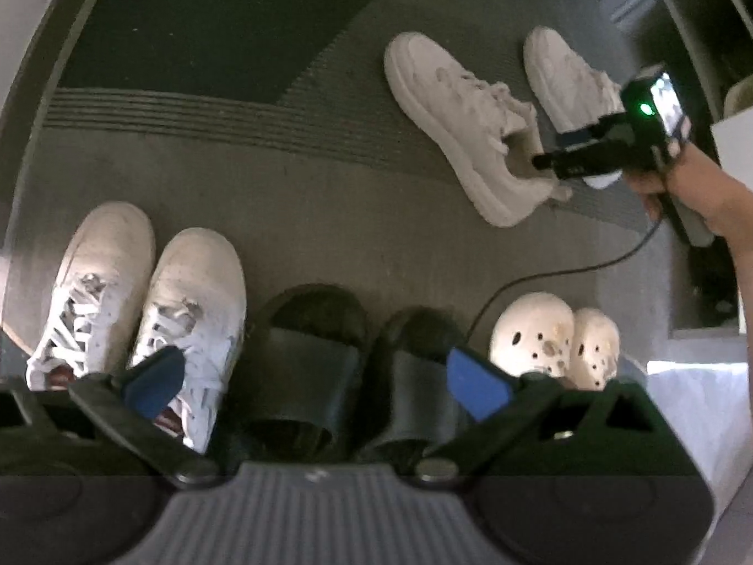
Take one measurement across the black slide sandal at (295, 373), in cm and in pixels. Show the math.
Real span ≈ 12.8 cm
Endpoints: (238, 362), (359, 385)
Span in pixels = √((359 - 238)² + (385 - 362)²) = 123 px
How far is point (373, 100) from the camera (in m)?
0.487
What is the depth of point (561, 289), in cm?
51.5
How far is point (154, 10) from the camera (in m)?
0.444
